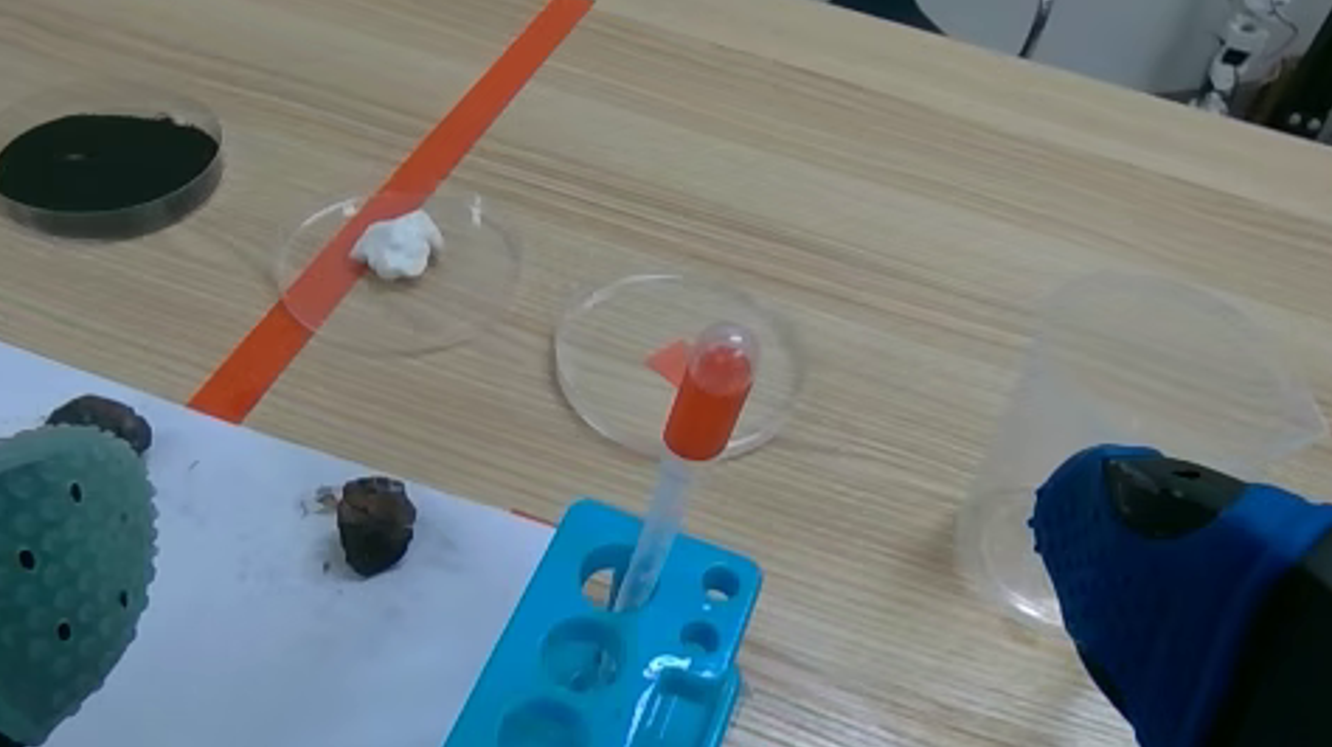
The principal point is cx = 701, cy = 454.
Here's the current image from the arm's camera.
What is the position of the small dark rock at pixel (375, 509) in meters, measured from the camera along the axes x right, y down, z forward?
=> [-0.096, 0.016, 0.326]
